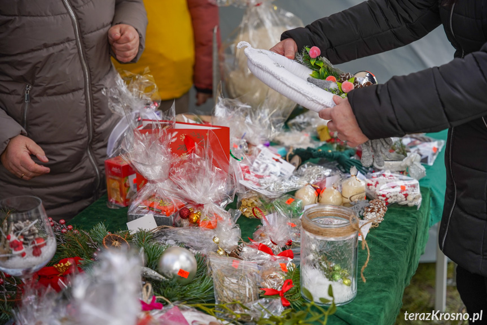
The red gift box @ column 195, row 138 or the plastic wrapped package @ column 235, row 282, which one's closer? Going with the plastic wrapped package.
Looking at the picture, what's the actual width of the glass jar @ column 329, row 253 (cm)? About 9.7 cm across.
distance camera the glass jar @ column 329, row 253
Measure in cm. Maybe 104.9 cm.
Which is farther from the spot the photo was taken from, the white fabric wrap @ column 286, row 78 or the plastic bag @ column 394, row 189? The plastic bag is further away.
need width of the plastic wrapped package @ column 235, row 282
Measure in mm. Maybe 89 mm.
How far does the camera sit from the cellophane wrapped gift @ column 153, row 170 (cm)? It's 130.0 cm away.
